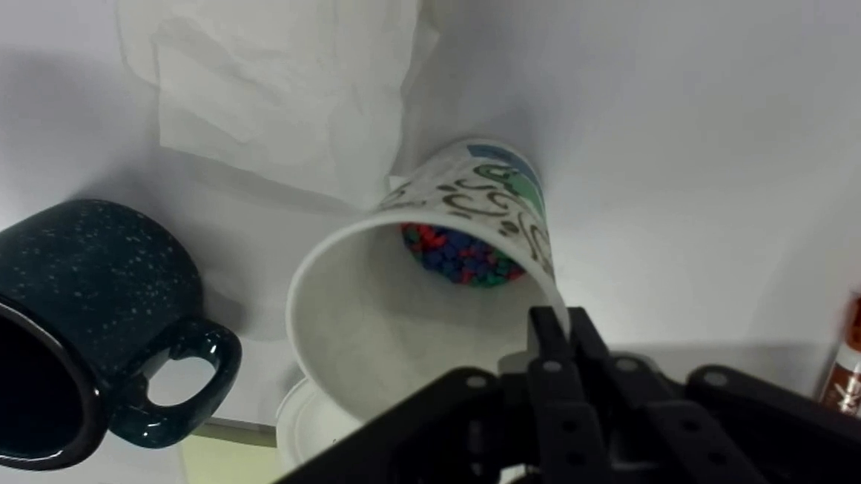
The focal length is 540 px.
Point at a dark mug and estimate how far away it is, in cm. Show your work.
Position in the image: (95, 289)
Edge pixels: (112, 202), (112, 433)
Size in the image = 433 - 202 = 231 px
True size ~ 11.4 cm
Depth = focal length * true size / size in the image = 540 * 11.4 / 231 = 26.6 cm
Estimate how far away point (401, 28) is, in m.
0.212
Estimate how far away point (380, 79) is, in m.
0.220
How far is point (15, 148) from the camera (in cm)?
26.7
